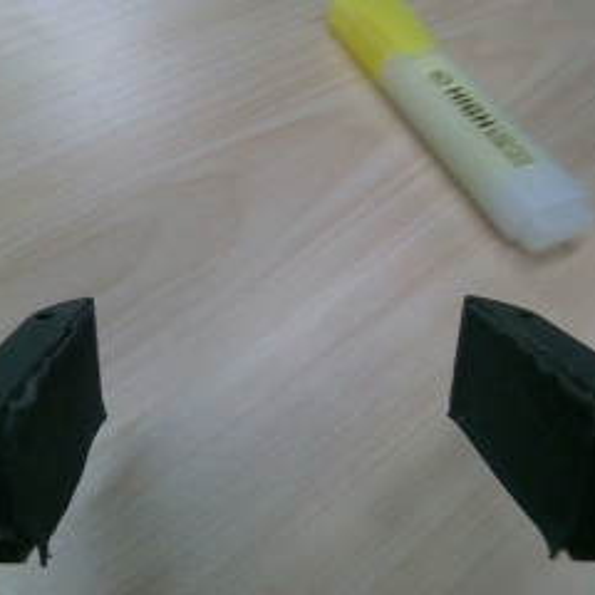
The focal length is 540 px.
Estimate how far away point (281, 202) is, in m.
0.166
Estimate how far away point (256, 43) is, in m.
0.205
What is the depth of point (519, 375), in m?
0.079
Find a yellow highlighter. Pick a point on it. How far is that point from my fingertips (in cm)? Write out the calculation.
Where the fingertips would meet: pixel (271, 333), depth ~ 11.4 cm
Yellow highlighter: pixel (459, 120), depth ~ 16.7 cm
Ahead = object depth - fingertip depth = 16.7 - 11.4 = 5.3 cm
Right of the fingertips ~ 6.3 cm
Down from the fingertips ~ -6.3 cm
Straight-line distance = sqrt(ahead**2 + right**2 + down**2) = sqrt(5.3**2 + 6.3**2 + (-6.3)**2) = 10.4 cm
